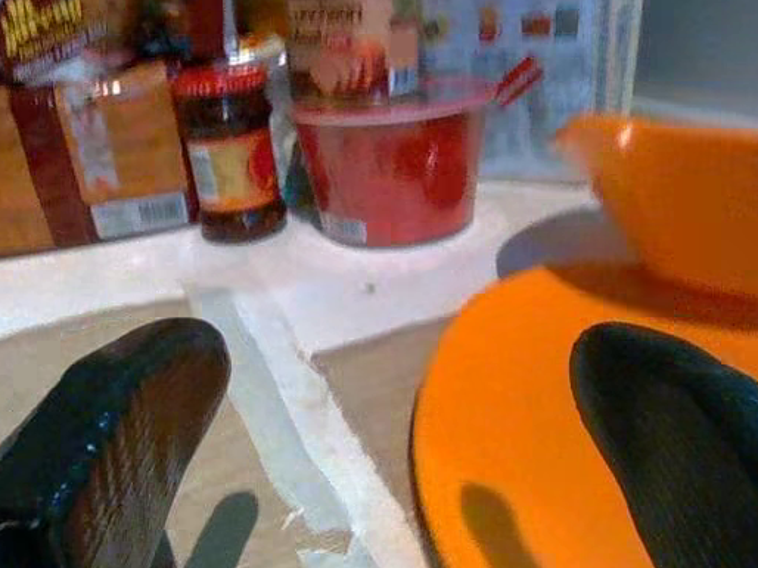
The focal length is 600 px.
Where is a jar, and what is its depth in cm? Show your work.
Position in the image: (223, 108)
Endpoints: (218, 67), (242, 241)
Span in the image = sqrt((242 - 218)**2 + (241 - 67)**2) = 176 px
Actual span ~ 11.2 cm
Distance from the camera = focal length * actual span / span in the image = 600 * 11.2 / 176 = 38.2 cm
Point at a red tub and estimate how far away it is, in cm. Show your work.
Position in the image: (394, 167)
Endpoints: (311, 184), (479, 151)
Span in the image = sqrt((479 - 311)**2 + (184 - 151)**2) = 171 px
Actual span ~ 10.7 cm
Distance from the camera = focal length * actual span / span in the image = 600 * 10.7 / 171 = 37.5 cm
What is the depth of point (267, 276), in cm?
36.4
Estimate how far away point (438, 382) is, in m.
0.227
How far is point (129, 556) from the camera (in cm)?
7.1
